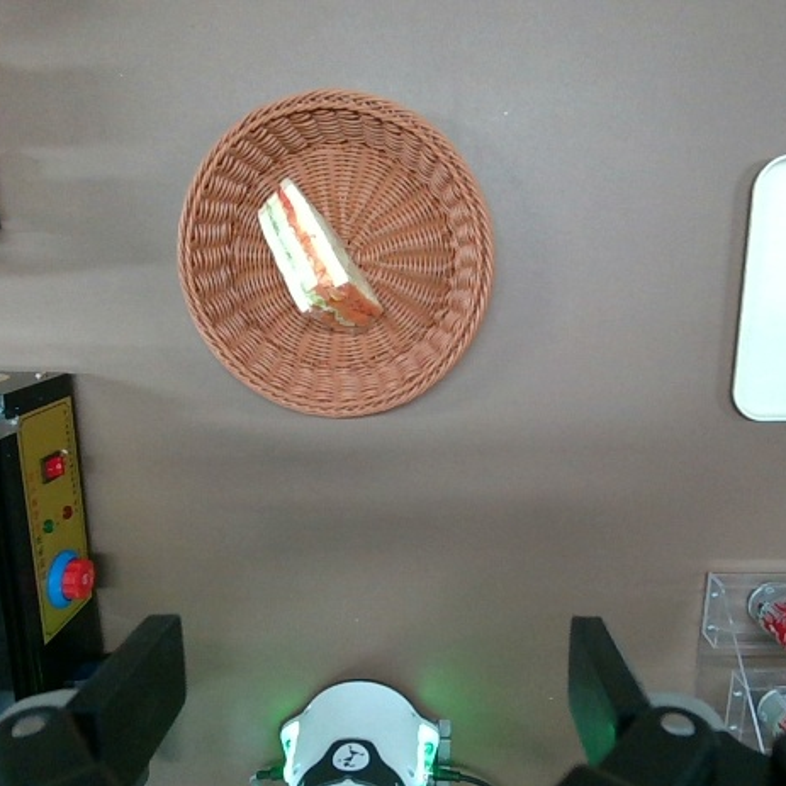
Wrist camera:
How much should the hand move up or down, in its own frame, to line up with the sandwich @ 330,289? 92 mm up
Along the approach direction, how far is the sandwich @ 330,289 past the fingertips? about 398 mm
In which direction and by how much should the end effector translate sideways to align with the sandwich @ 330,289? 68 mm left
